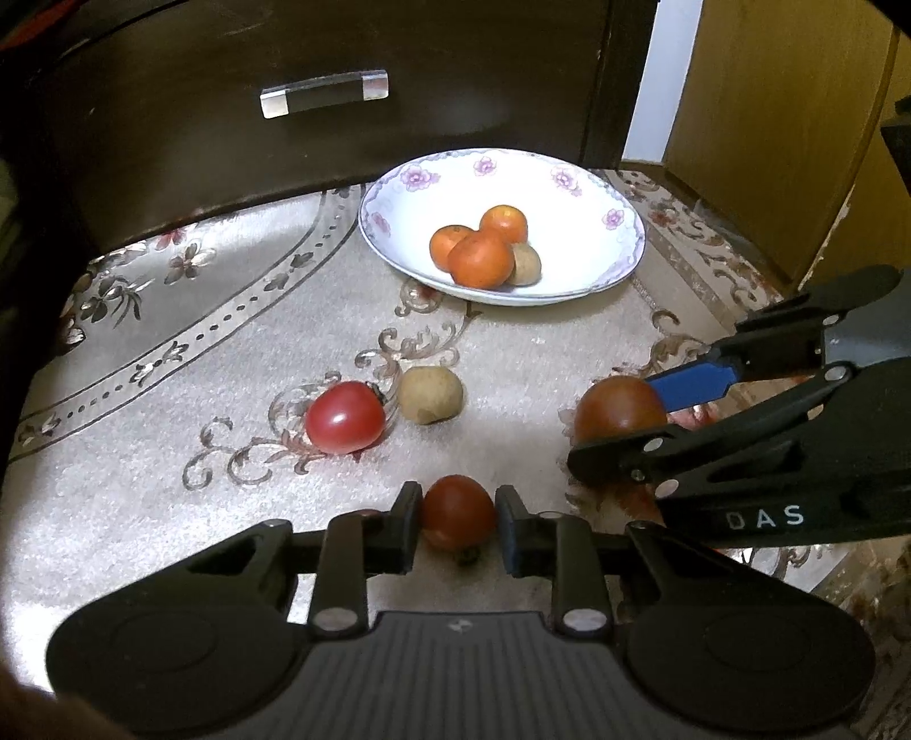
Would turning the camera right reduce the error in centring the white floral bowl at pixel column 598, row 228?
Answer: Yes.
After rotating the picture a whole turn, is the yellow door at pixel column 769, row 114 on the right or left of the bright red tomato at pixel column 343, row 417?
Answer: Right.
With x increasing rightward in the image, would sorting the list [the yellow door at pixel column 769, row 114, the bright red tomato at pixel column 343, row 417] by ascending x leave it unchanged?
Answer: No.
If this photo were flipped upside down, would the yellow door at pixel column 769, row 114 appear below the tan longan at pixel column 430, row 394?
Answer: Yes.
Where should a robot be, right or left of the patterned beige cloth at pixel column 171, row 353, to push it away from the side edge of the picture it's nearest?
Answer: Left.
